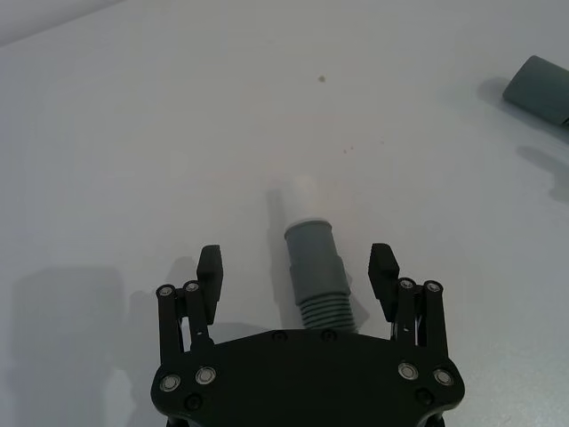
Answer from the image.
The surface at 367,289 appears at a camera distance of 19.2 centimeters.
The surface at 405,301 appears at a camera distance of 13.9 centimeters.
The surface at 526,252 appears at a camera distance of 19.6 centimeters.
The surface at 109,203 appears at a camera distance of 22.6 centimeters.
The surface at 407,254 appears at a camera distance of 20.0 centimeters.
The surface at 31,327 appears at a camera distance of 19.1 centimeters.
